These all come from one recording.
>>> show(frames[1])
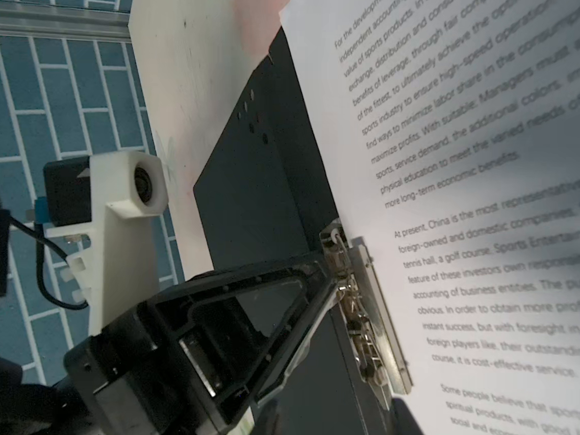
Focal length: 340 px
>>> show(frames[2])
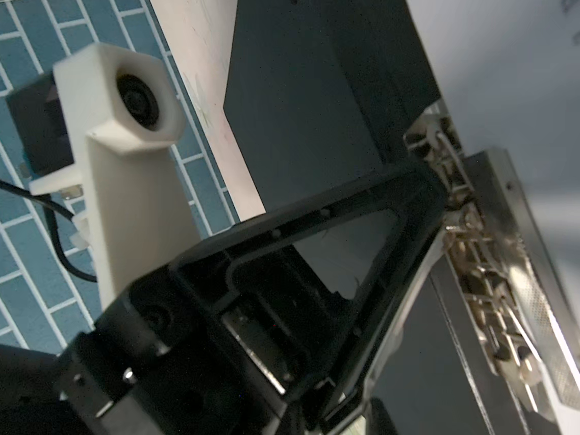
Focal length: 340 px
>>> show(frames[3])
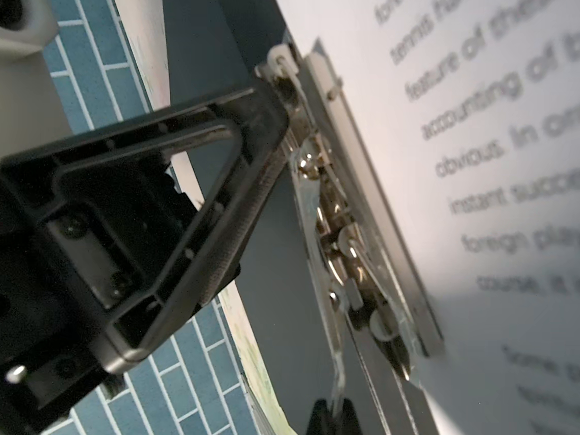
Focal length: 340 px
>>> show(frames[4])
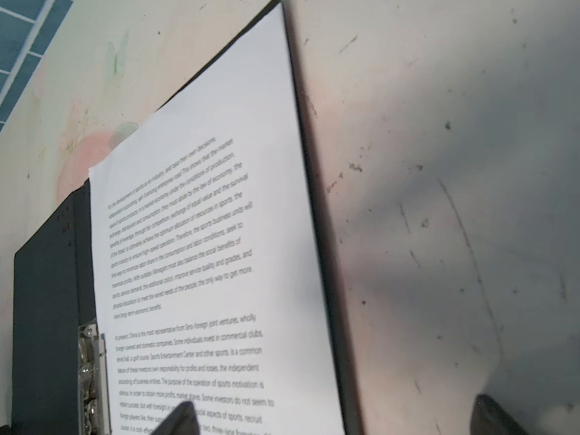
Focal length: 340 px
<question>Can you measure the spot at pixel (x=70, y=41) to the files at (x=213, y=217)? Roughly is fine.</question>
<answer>31 centimeters.</answer>
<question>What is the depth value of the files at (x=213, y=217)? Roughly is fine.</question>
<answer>18 centimeters.</answer>
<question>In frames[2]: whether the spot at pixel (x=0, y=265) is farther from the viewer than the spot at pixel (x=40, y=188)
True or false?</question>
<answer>True.</answer>
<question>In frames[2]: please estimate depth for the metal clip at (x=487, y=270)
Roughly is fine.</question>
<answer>10 centimeters.</answer>
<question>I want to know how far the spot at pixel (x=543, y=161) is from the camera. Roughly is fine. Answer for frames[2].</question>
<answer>7 centimeters.</answer>
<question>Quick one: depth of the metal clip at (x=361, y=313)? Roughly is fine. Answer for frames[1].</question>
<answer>17 centimeters.</answer>
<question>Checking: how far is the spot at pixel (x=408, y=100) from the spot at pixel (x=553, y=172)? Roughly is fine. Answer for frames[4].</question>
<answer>5 centimeters.</answer>
